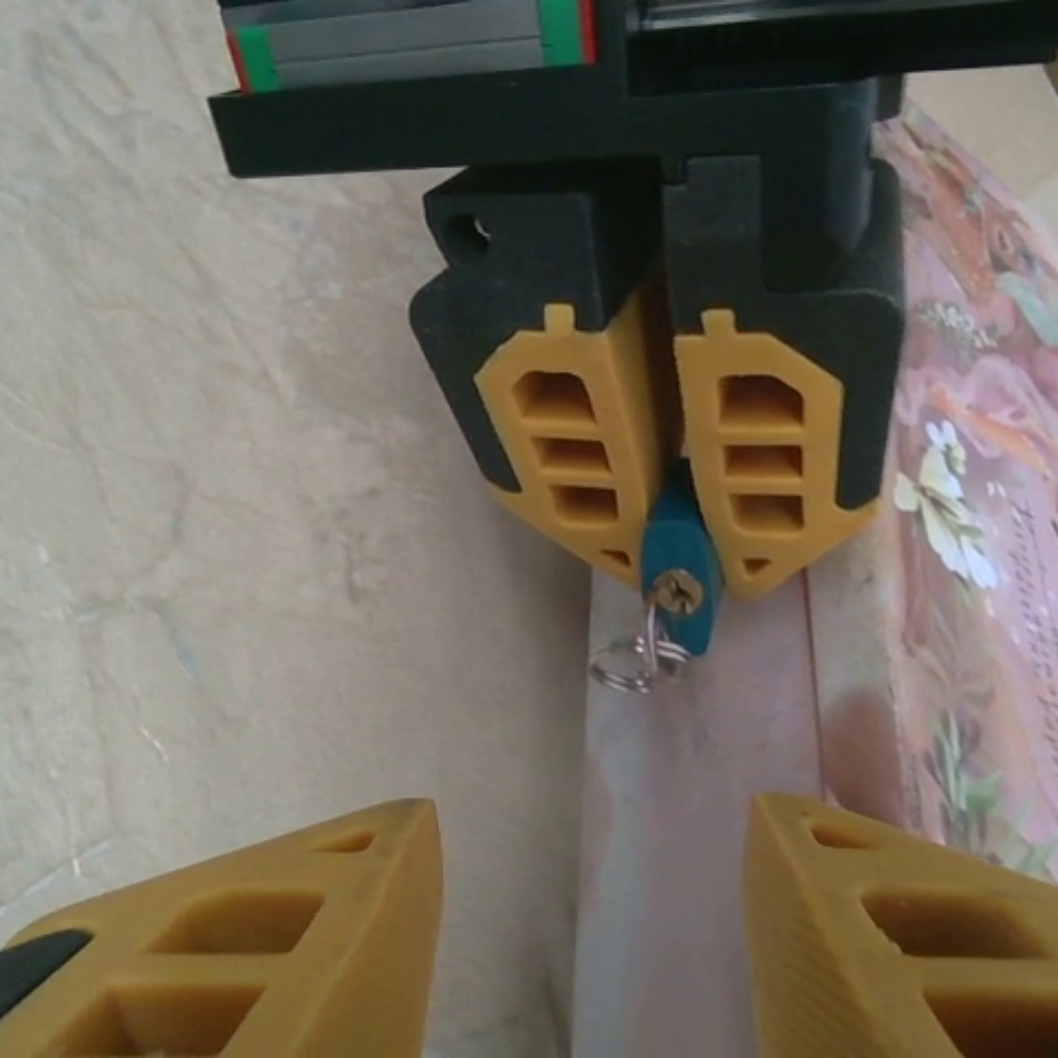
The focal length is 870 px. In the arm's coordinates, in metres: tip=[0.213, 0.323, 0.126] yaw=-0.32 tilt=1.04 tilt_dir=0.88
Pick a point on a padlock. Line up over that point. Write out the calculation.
Padlock: at (677, 600)
Where the gripper would land: (317, 895)
Offset right in the picture ≈ 0.025 m
Offset up in the picture ≈ 0.039 m
Picture right, in the arm's axes = (cos(yaw), sin(yaw)) = (cos(-0.32), sin(-0.32)) = (0.949, -0.315)
Picture up, in the arm's axes = (-sin(yaw), cos(yaw)) = (0.315, 0.949)
Move = offset right * picture right + offset up * picture up = 0.025 * (0.949, -0.315) + 0.039 * (0.315, 0.949) = (0.036, 0.029) m
New position = tip + move = (0.213, 0.323) + (0.036, 0.029) = (0.249, 0.352) m
Length of the move = sqrt(0.036^2 + 0.029^2) = 0.046 m
Already lined up (within 0.02 m)? 0.046 >= 0.02, so no
